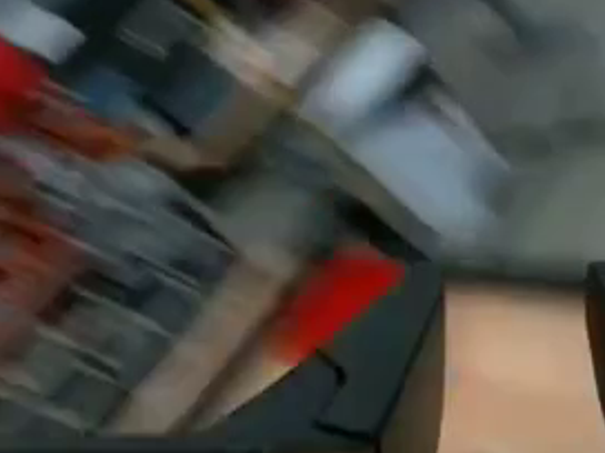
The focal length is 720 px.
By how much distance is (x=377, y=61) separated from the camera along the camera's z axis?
7.632 ft

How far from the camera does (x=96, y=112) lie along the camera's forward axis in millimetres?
2332

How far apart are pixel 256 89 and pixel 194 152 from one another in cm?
28.6

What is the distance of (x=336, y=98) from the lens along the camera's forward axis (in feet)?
7.656

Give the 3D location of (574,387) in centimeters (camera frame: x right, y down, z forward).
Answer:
(16.0, 9.6, 41.0)

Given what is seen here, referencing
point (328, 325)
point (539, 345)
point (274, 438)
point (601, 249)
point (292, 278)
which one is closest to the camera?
point (274, 438)

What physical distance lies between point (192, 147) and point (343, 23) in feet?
2.158

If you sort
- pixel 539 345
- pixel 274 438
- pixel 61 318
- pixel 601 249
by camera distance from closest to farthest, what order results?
pixel 274 438
pixel 539 345
pixel 601 249
pixel 61 318

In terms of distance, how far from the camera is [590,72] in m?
2.523

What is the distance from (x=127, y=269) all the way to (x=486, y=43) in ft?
7.192

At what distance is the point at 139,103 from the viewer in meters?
2.392

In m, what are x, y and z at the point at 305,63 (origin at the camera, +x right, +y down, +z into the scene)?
(0.016, -0.554, 2.447)

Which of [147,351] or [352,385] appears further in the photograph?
[147,351]

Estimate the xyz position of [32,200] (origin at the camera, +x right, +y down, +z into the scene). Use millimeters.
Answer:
(-762, -81, 2261)

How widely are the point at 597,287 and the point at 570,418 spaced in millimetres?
339

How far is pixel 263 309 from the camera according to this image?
80.3 centimetres

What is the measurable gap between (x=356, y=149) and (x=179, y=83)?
59.7cm

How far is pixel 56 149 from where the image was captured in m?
2.257

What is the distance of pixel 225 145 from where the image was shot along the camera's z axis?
239.8 centimetres

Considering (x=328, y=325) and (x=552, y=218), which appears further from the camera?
(x=552, y=218)

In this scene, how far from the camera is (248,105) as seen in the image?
242.7 cm

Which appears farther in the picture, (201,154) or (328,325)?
(201,154)

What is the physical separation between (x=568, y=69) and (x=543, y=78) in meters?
0.131
